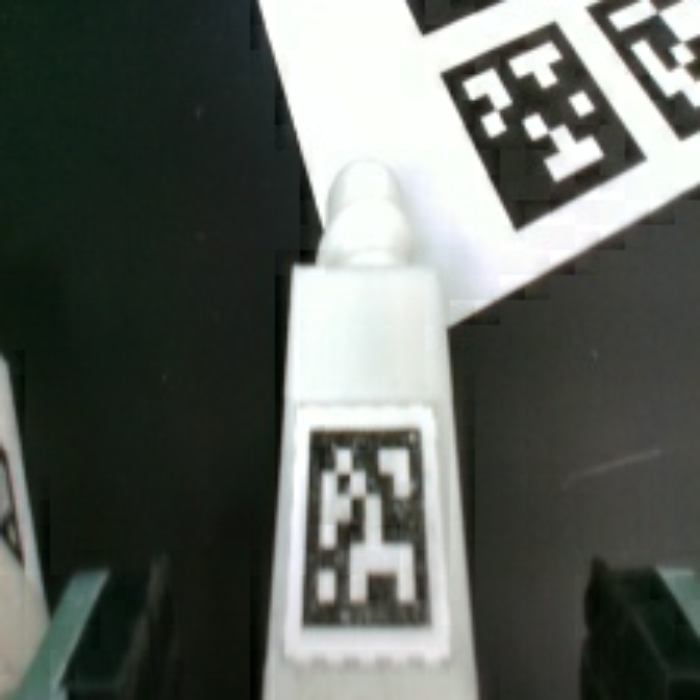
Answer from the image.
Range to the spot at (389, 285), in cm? ~9.9 centimeters
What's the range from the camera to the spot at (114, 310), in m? ~0.137 meters
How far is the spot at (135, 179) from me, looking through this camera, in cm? ~15.6 centimeters
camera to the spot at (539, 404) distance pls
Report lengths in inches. ~4.8 inches
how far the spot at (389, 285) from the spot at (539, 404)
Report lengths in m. ~0.048 meters
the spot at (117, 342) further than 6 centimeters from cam yes
